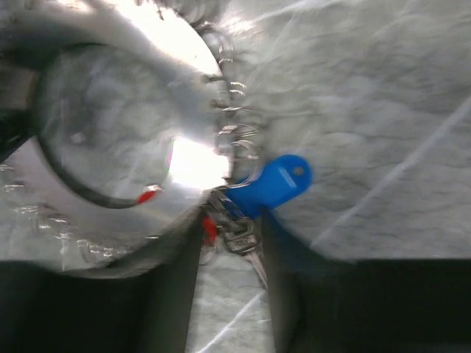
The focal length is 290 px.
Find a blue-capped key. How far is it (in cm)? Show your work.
Pixel: (287, 176)
Edge pixels: (239, 207), (308, 163)
Span in pixels = √((308 - 239)² + (207 - 163)²) = 82 px
Actual span ≈ 4.3 cm
Distance = focal length · actual span / span in pixels = 290 · 4.3 / 82 = 15.2 cm
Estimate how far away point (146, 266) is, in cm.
7.2
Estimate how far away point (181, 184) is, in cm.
15.7
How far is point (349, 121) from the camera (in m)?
0.131
